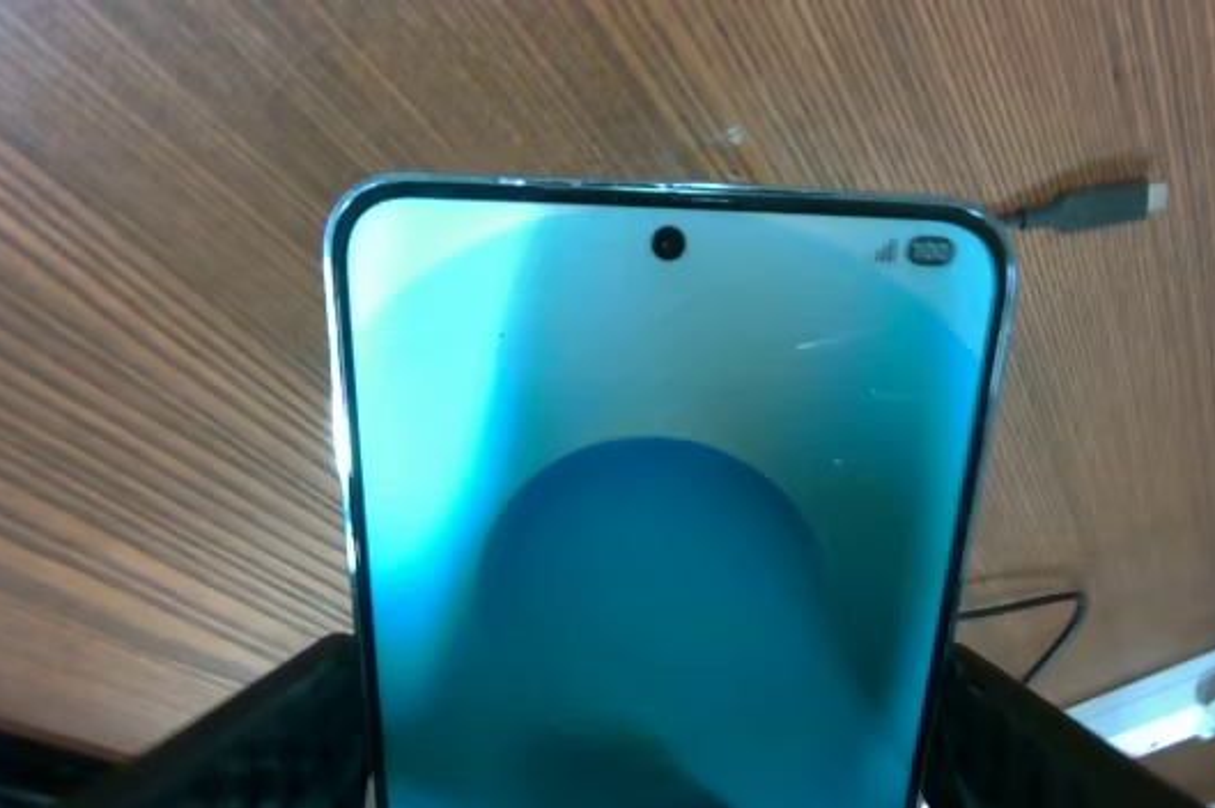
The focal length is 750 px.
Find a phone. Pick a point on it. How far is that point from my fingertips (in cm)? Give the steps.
Where the fingertips would meet: pixel (648, 678), depth ~ 9.5 cm
Phone: pixel (667, 370), depth ~ 7.2 cm
Forward = object depth - fingertip depth = 7.2 - 9.5 = -2.3 cm
Right of the fingertips ~ 0.2 cm
Down from the fingertips ~ -3.8 cm
Distance = sqrt(forward**2 + right**2 + down**2) = sqrt((-2.3)**2 + 0.2**2 + (-3.8)**2) = 4.4 cm
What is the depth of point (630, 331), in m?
0.07
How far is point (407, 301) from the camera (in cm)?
7.1
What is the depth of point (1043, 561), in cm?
33.0
